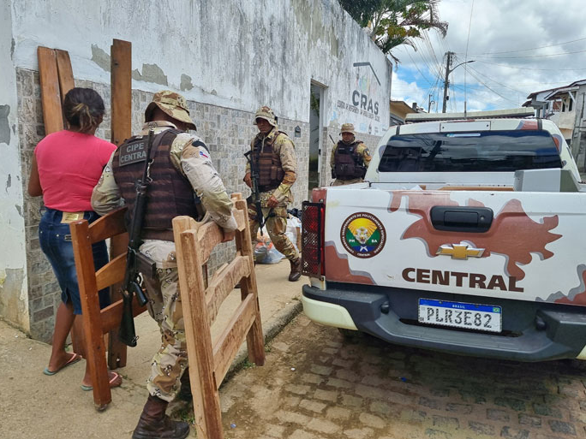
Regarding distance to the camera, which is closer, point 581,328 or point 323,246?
point 581,328

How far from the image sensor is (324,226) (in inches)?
112

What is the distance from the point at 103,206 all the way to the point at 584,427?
305cm

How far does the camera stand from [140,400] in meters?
2.66

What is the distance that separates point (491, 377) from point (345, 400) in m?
1.12

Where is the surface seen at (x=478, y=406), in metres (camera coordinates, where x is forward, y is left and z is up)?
(2.88, -1.16, -1.17)

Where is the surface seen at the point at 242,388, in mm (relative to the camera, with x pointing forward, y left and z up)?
(3068, 339, -1145)

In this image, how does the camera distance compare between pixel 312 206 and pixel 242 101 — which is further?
pixel 242 101

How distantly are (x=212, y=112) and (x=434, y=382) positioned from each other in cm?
379

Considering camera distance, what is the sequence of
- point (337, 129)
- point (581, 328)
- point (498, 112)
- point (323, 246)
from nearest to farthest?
point (581, 328), point (323, 246), point (498, 112), point (337, 129)

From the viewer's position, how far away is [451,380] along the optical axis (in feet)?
10.6

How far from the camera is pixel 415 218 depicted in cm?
259

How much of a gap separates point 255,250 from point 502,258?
397cm

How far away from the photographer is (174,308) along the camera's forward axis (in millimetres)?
2319

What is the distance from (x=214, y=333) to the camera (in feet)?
12.4

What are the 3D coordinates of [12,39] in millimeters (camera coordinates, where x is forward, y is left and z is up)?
(2923, 1822, 1168)

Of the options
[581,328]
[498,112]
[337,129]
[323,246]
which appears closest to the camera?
[581,328]

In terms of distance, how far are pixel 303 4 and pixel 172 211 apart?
7.29m

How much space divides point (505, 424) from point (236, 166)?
4.28 metres

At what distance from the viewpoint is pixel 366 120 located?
13.9 metres

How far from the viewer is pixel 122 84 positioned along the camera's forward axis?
3.08m

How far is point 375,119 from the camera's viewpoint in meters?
15.1

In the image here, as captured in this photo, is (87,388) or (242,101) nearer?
(87,388)
